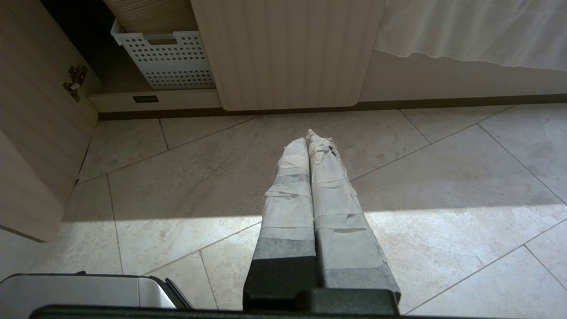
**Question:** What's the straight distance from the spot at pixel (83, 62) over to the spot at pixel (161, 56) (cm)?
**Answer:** 25.0 cm.

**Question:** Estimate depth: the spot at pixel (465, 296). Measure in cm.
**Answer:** 64.4 cm.

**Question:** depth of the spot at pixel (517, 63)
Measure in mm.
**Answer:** 759 mm.

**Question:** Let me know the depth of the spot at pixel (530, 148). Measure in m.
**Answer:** 0.854 m.

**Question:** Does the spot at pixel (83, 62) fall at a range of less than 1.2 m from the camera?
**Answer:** Yes.

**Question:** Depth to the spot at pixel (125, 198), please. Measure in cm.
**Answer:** 80.4 cm.

